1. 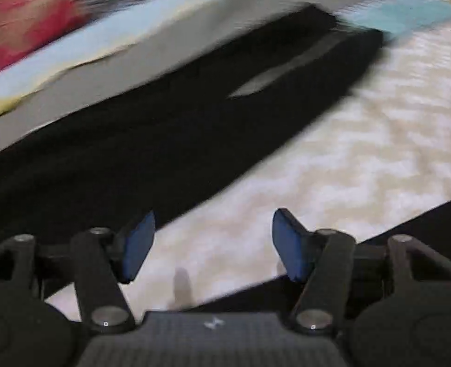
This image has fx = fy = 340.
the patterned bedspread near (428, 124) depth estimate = 25.8 cm
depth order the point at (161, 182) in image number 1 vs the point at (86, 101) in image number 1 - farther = The point at (86, 101) in image number 1
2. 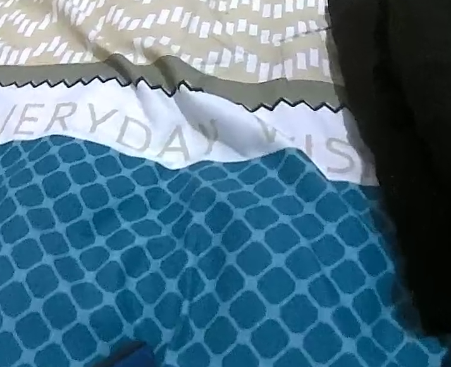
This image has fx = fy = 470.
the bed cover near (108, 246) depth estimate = 15.8 cm
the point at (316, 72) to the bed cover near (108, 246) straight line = 13.0 cm
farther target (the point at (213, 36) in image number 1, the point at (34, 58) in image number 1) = The point at (34, 58) in image number 1
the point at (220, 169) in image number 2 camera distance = 18.3 cm
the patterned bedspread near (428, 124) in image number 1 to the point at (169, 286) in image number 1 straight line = 24.4 cm
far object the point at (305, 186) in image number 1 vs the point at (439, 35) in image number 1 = The point at (439, 35) in image number 1
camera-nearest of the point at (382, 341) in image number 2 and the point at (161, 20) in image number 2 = The point at (382, 341) in image number 2
